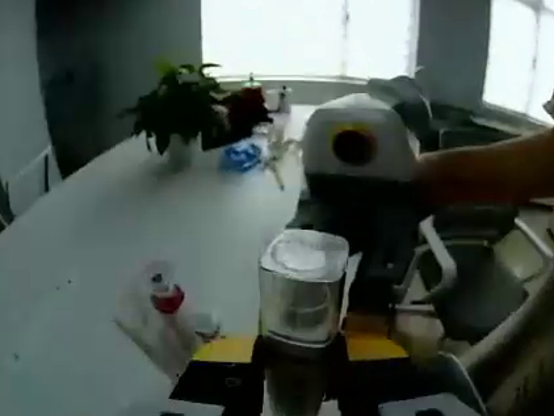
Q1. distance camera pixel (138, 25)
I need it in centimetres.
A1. 188 cm

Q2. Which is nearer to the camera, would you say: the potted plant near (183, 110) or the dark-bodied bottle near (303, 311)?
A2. the dark-bodied bottle

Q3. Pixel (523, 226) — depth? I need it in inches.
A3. 33 in

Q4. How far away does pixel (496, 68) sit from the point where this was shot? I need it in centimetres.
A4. 151 cm

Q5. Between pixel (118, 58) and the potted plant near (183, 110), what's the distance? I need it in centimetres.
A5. 203 cm

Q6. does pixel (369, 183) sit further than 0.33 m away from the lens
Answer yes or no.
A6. no

